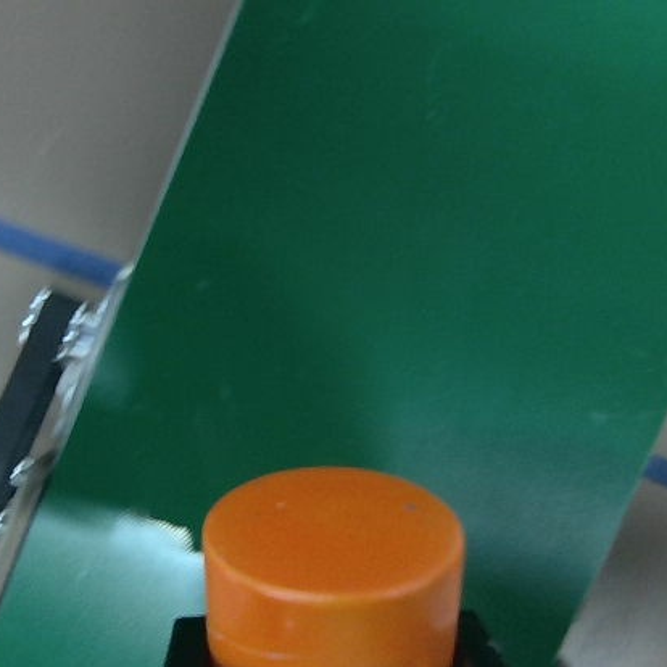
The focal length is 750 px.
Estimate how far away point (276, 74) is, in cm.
18.5
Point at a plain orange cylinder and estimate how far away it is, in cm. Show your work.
Position in the image: (334, 563)
Edge pixels: (208, 620), (456, 620)
Span in the image = 456 - 208 = 248 px
Physical span ~ 4.3 cm
Depth = focal length * physical span / span in the image = 750 * 4.3 / 248 = 13.0 cm
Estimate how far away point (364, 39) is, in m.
0.185
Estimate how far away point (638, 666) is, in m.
0.289
